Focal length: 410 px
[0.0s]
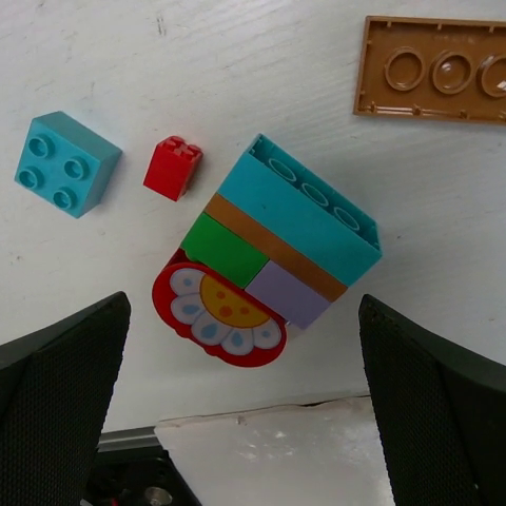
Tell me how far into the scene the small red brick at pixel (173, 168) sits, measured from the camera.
Its depth is about 16.8 cm.

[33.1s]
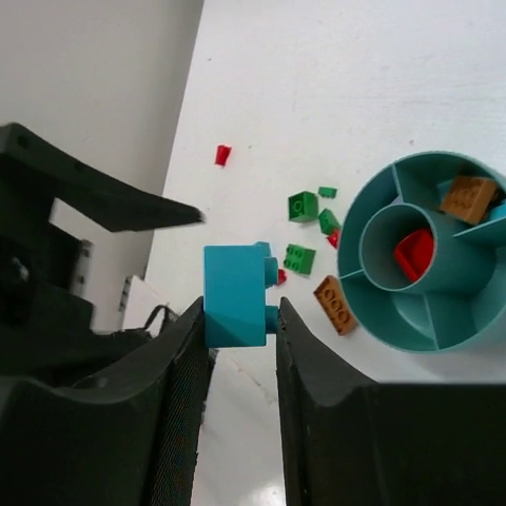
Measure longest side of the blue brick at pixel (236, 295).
I make the blue brick at pixel (236, 295) about 3.3 cm.

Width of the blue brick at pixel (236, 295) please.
About 2.0 cm, judging by the image.

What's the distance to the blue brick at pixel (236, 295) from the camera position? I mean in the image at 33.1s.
Roughly 13.4 cm from the viewpoint.

